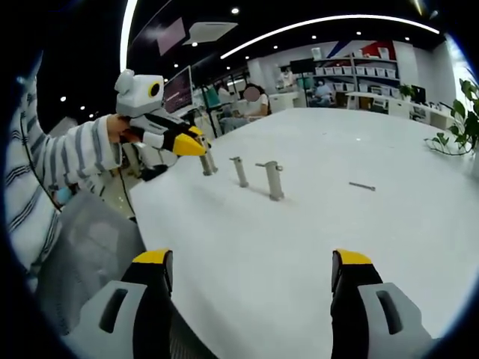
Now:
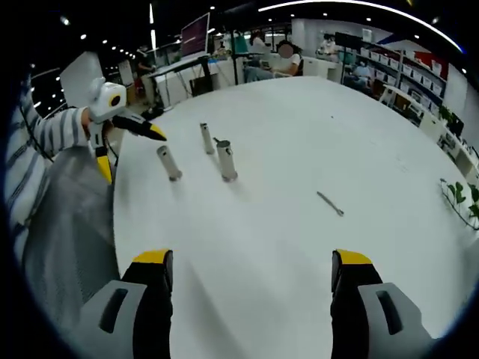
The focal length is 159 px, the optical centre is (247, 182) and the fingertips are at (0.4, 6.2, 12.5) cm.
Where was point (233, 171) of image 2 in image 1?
[279, 190]
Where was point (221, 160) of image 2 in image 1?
[270, 180]
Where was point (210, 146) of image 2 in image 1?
[243, 179]
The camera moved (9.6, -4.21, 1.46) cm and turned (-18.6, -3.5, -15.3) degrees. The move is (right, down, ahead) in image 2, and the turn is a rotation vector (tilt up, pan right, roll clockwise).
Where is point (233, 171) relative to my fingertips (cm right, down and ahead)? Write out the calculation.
In image 1: (279, 190)
Lens distortion: small
Corrected for the turn = (279, 190) rotated by (18.6, 3.5, 15.3) degrees = (294, 148)
Disparity in x = 294 - 233 = 61 px
Pixels from centre = 294 - 247 = 47 px
Depth = (focal length * move right - pixels from centre * move ahead) / disparity = (159 * 9.6 - 47 * 1.46) / 61 = (1526.4 - 68.62) / 61 = 1457.78 / 61 = 23.9 cm
Right of the camera = (x - centre x) * depth / focal length = (233 - 247) * 23.9 / 159 = -2.1 cm
Down from the camera = (y - centre y) * depth / focal length = (171 - 182) * 23.9 / 159 = -1.7 cm
Offset = (right, down, depth) - fingertips = (-2.1, -1.7, 23.9) - (0.4, 6.2, 12.5) = (-2.5, -7.9, 11.4) cm
Would the fingertips close on that exact spot? no
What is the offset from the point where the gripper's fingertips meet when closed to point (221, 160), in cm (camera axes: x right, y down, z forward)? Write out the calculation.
In image 1: (270, 180)
Lens distortion: small
Corrected for the turn = (270, 180) rotated by (18.6, 3.5, 15.3) degrees = (288, 135)
Disparity in x = 288 - 221 = 67 px
Pixels from centre = 288 - 247 = 41 px
Depth = (focal length * move right - pixels from centre * move ahead) / disparity = (159 * 9.6 - 41 * 1.46) / 67 = (1526.4 - 59.86) / 67 = 1466.54 / 67 = 21.9 cm
Right of the camera = (x - centre x) * depth / focal length = (221 - 247) * 21.9 / 159 = -3.6 cm
Down from the camera = (y - centre y) * depth / focal length = (160 - 182) * 21.9 / 159 = -3.0 cm
Offset = (right, down, depth) - fingertips = (-3.6, -3.0, 21.9) - (0.4, 6.2, 12.5) = (-4.0, -9.2, 9.4) cm
Would the fingertips close on that exact spot? no
